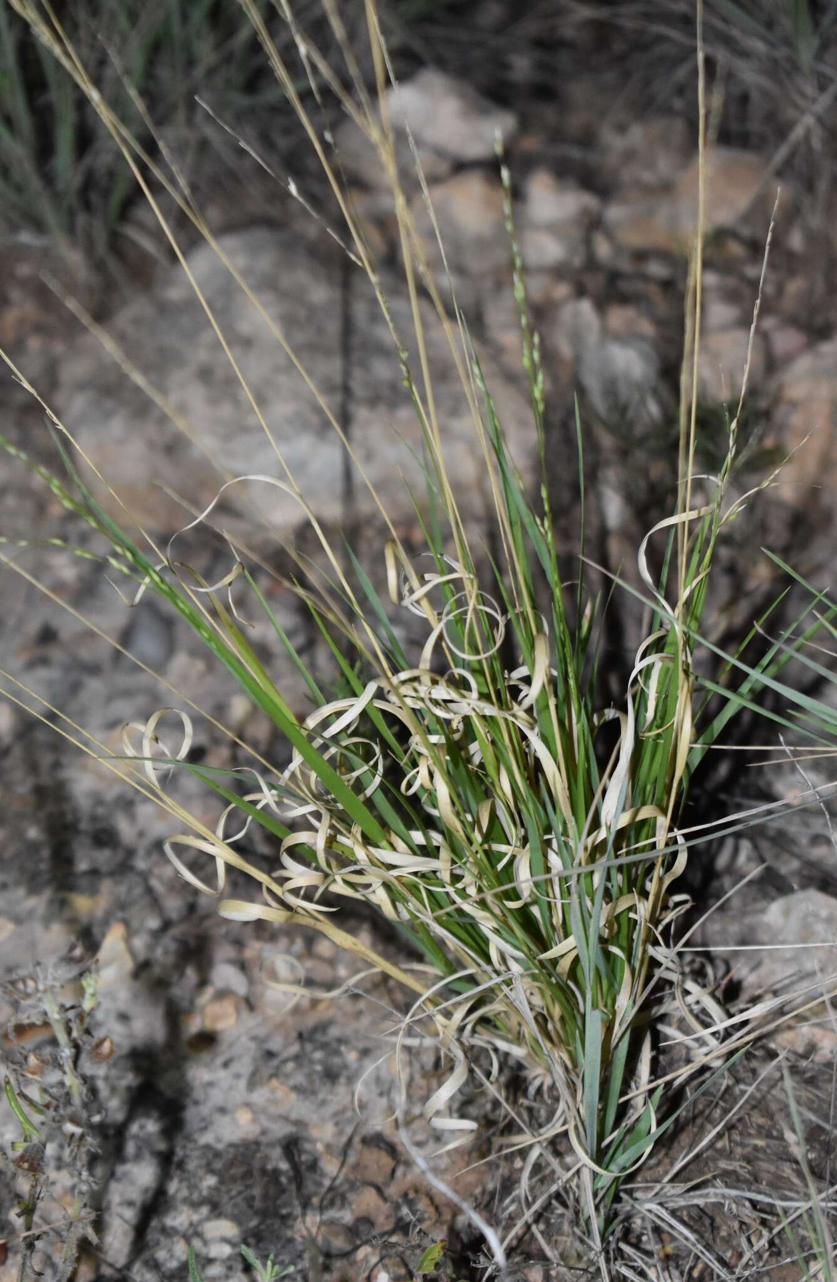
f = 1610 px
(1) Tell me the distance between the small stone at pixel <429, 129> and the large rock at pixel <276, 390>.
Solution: 289 mm
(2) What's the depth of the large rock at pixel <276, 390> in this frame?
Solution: 1092 mm
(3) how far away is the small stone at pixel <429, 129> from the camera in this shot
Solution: 1240 mm
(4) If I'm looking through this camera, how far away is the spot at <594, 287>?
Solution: 1183 mm
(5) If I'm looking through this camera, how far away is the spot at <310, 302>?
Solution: 1133 mm
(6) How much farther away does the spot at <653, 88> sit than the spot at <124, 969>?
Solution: 379 mm
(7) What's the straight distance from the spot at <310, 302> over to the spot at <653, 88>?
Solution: 344 mm
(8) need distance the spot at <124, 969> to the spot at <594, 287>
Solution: 610 mm
